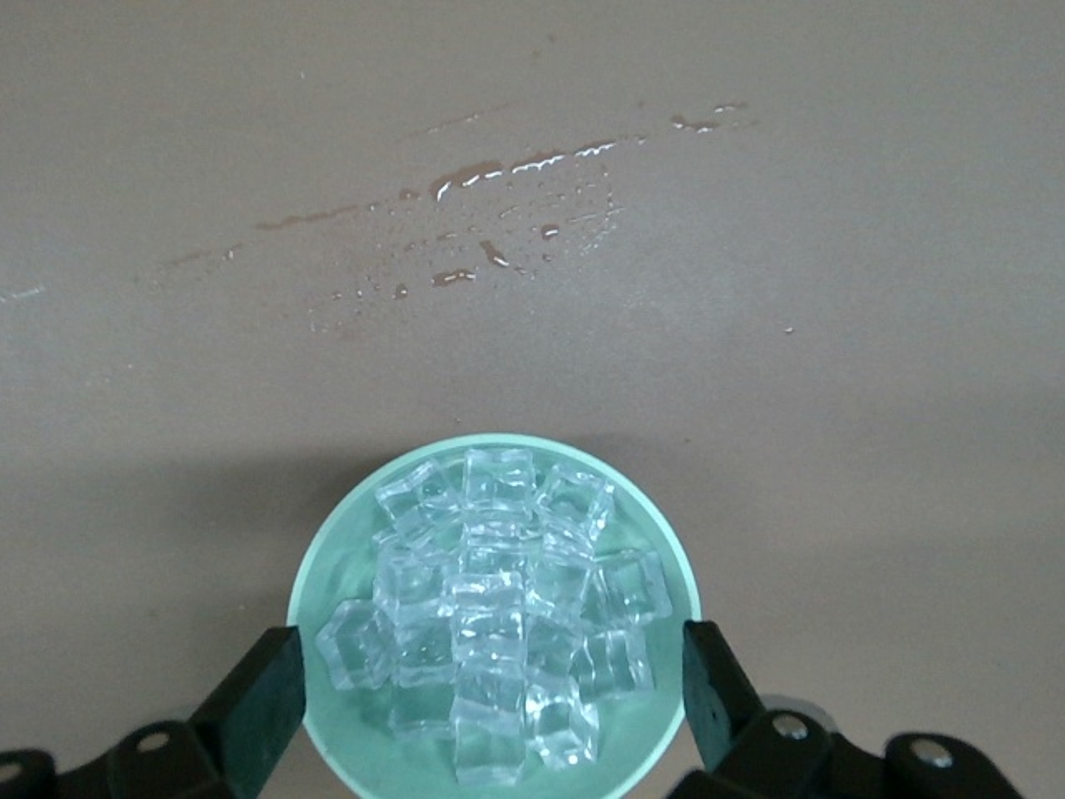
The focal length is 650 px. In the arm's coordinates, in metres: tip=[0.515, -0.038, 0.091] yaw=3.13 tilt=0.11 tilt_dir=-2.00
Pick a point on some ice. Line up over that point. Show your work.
Ice: at (493, 616)
Spot straight below the gripper: (496, 573)
Gap right in the image: about -0.001 m
Gap up in the image: about -0.014 m
Image right, in the arm's axes = (cos(yaw), sin(yaw)) = (cos(3.13), sin(3.13)) = (-1.000, 0.012)
Image up, in the arm's axes = (-sin(yaw), cos(yaw)) = (-0.012, -1.000)
Move = gap right * image right + gap up * image up = -0.001 * (-1.000, 0.012) + (-0.014) * (-0.012, -1.000) = (0.001, 0.014) m
New position = tip + move = (0.515, -0.038) + (0.001, 0.014) = (0.516, -0.024) m
Length of the move = sqrt(0.001^2 + 0.014^2) = 0.014 m
Lined up before moving (within 0.02 m)? 0.014 < 0.02, so yes
